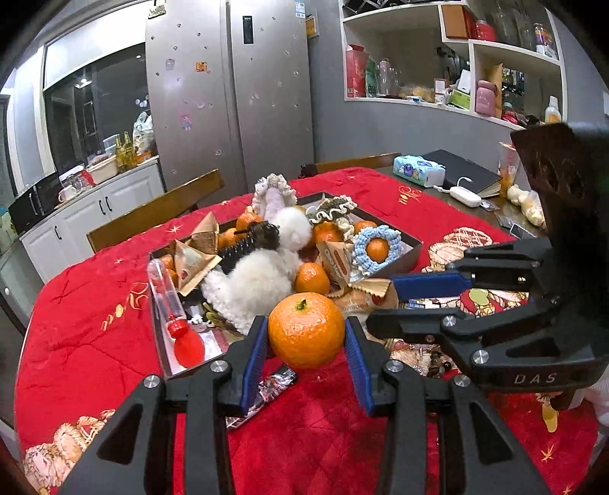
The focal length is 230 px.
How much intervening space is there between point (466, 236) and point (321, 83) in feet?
4.147

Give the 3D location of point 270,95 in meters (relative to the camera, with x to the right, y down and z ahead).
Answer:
(-0.187, -0.898, 1.030)

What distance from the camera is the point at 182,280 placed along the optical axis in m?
0.216

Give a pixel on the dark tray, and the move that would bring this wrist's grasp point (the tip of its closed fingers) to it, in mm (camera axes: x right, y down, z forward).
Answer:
(413,255), offset (136, -42, 139)

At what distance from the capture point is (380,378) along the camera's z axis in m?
0.075

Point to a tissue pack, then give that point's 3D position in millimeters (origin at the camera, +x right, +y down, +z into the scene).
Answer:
[419,171], at (316, -248, 557)

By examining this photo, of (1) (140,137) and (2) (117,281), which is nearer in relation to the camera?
(2) (117,281)

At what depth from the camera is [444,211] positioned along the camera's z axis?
41.8 cm

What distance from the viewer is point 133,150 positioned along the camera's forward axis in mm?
1142

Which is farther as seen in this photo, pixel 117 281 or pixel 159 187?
pixel 159 187

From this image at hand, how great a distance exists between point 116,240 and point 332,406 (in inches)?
27.53

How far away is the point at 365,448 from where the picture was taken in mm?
131

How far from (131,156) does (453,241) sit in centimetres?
176.8

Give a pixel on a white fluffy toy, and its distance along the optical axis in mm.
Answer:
(259, 282), 193 mm

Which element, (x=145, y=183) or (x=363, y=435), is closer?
(x=363, y=435)

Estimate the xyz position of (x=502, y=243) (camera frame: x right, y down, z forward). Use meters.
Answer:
(0.158, -0.014, 0.138)

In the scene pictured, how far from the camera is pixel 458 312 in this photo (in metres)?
0.096

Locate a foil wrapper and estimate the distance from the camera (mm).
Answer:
[266,388], 173 mm

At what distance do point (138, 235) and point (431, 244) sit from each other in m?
0.568

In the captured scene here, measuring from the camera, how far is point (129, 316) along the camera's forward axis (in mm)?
236

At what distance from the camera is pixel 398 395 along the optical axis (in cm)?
6.3
